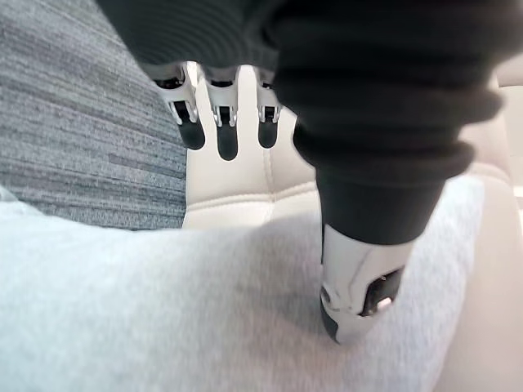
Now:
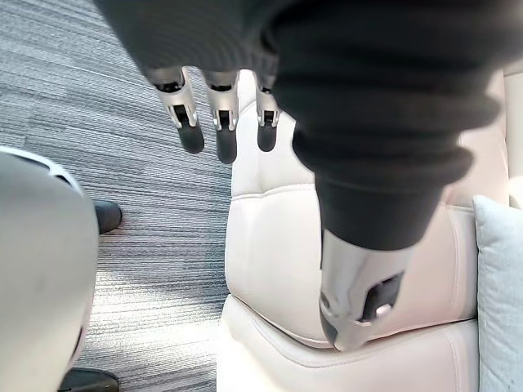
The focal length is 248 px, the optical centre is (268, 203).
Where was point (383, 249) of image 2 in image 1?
on the gripper
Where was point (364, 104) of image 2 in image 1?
on the gripper
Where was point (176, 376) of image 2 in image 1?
out of view
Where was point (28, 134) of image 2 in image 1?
out of view
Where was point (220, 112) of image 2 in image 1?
on the gripper
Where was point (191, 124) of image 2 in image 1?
on the gripper
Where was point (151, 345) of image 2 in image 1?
out of view
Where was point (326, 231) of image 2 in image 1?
on the gripper
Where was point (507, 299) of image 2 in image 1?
out of view
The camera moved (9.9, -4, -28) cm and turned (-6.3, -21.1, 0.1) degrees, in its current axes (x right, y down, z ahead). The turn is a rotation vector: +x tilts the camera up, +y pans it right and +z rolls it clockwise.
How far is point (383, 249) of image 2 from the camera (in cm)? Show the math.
Same point in image 1: it moves with the camera, so can't triangulate
Depth ≈ 6.5 cm
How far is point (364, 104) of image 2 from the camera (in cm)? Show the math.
Same point in image 1: it moves with the camera, so can't triangulate
Depth ≈ 4.9 cm
